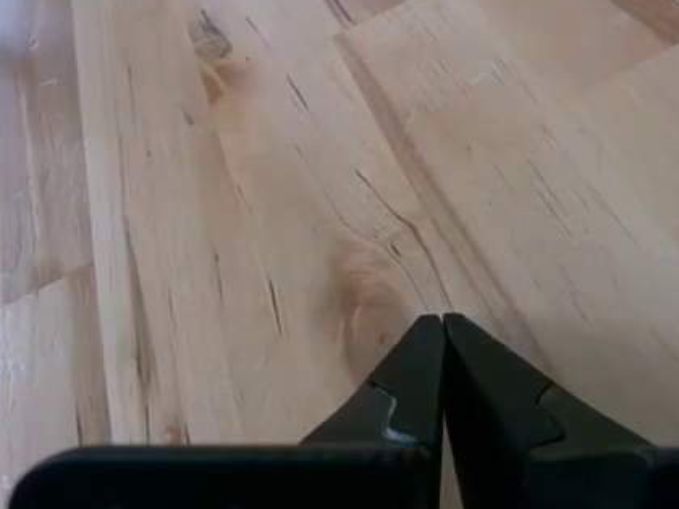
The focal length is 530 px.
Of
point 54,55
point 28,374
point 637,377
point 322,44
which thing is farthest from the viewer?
point 54,55

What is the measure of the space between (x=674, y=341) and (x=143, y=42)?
0.194m

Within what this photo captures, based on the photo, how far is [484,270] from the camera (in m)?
0.115

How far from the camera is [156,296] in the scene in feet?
0.469

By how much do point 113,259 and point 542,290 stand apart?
0.115 meters

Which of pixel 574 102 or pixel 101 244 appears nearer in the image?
pixel 574 102

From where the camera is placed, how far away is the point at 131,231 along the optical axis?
0.156m

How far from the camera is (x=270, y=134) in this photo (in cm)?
15.6

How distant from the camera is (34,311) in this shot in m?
0.155

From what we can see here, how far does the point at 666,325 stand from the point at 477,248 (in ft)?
0.139

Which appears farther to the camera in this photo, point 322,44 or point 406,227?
point 322,44

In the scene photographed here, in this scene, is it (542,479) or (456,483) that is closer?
(542,479)

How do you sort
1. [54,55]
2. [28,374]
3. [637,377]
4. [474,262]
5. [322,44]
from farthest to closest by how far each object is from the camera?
1. [54,55]
2. [322,44]
3. [28,374]
4. [474,262]
5. [637,377]

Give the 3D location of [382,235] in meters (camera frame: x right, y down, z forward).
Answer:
(0.011, -0.005, 0.128)

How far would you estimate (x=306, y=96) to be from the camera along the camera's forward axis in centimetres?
15.8

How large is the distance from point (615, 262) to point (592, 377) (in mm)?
25

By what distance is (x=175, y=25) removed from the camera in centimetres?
19.6

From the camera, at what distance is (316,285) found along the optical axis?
12.8 centimetres

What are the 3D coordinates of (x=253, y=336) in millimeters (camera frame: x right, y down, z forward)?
(-20, 20, 128)

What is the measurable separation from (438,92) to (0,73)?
17.7cm

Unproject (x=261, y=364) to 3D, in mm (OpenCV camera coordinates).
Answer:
(-18, 25, 124)

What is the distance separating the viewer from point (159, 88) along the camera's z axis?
0.182 meters
